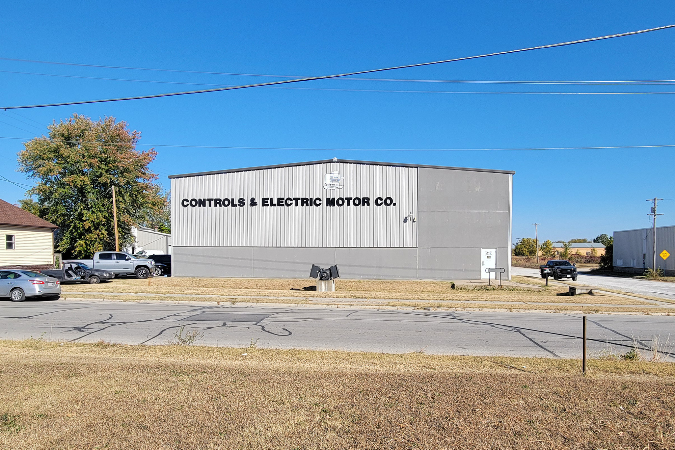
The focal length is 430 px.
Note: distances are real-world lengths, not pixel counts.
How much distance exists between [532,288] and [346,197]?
13.5m

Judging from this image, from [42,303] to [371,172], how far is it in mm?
20907

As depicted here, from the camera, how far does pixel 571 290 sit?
2264 centimetres

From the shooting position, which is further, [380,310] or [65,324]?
[380,310]

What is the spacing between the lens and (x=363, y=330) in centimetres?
1196

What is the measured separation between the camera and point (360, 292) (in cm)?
2262

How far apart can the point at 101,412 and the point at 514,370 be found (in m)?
6.08

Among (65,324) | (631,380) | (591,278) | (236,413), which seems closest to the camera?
(236,413)

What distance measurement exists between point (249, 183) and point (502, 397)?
93.8 ft

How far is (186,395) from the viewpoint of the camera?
18.2 feet

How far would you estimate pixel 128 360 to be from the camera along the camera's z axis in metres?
7.49

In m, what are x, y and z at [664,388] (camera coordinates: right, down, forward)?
(4.45, 2.23, 5.89)

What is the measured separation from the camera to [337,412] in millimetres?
5000

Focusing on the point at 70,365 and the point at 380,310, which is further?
the point at 380,310

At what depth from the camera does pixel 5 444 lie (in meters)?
4.19

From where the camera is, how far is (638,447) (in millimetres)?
4191

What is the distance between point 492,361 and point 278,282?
2136 cm

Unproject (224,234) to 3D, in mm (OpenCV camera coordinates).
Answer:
(-8427, 682, 32344)

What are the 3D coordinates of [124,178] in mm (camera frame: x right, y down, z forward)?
(-22494, -4916, 45594)

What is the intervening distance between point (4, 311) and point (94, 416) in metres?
14.3

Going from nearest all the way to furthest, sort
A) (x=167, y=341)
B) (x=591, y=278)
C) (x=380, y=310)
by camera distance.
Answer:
(x=167, y=341), (x=380, y=310), (x=591, y=278)

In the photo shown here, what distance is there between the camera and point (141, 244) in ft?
209

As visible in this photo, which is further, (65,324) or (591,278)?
(591,278)
